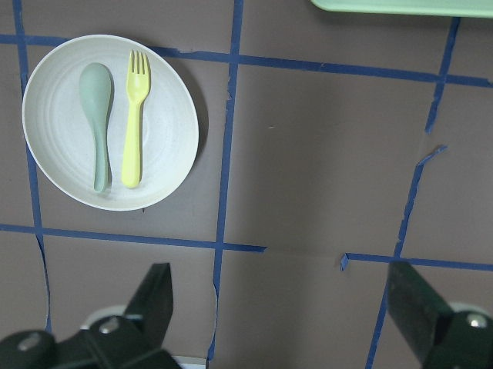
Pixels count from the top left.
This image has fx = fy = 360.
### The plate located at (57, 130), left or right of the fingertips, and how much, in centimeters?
25.5 left

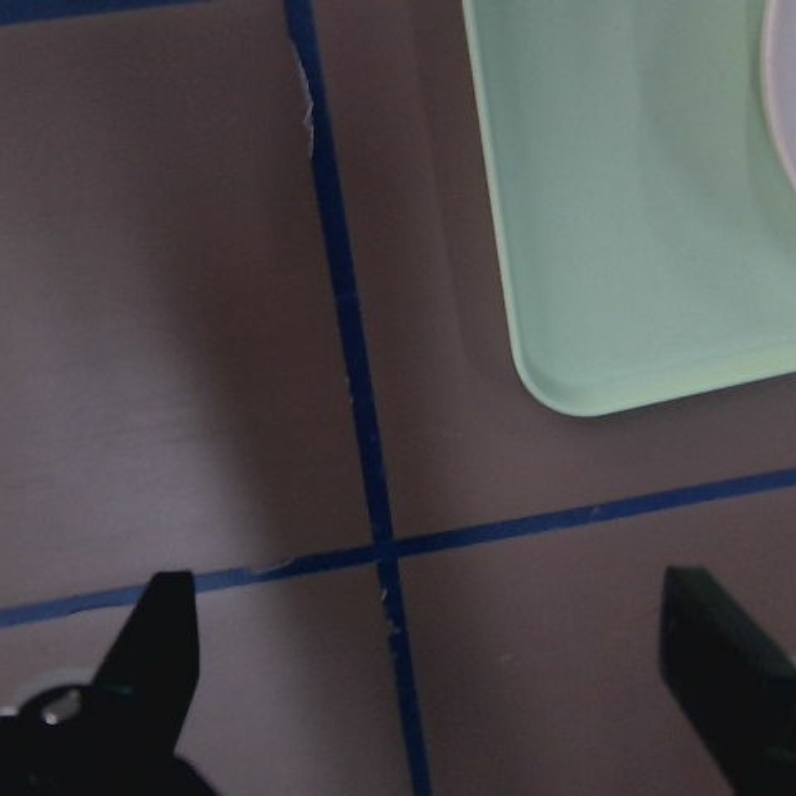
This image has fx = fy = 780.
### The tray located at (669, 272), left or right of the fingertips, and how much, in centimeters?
10.8 right

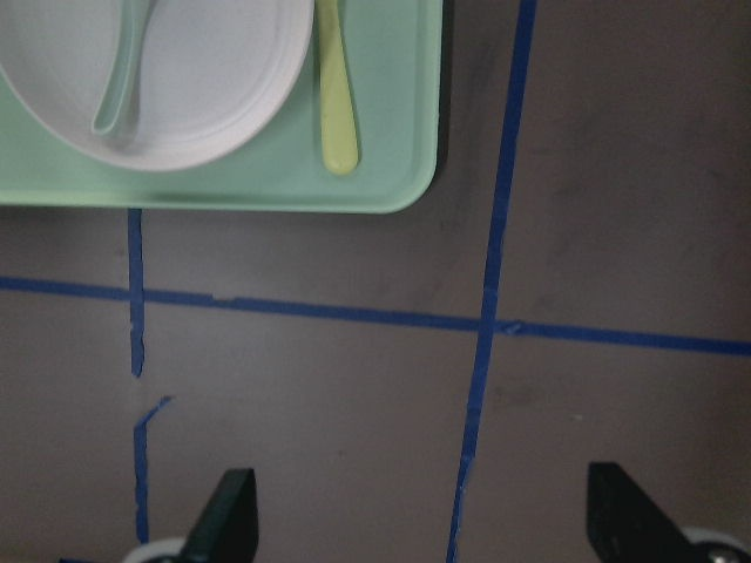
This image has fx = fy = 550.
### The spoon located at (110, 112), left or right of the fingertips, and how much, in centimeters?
18.6 left

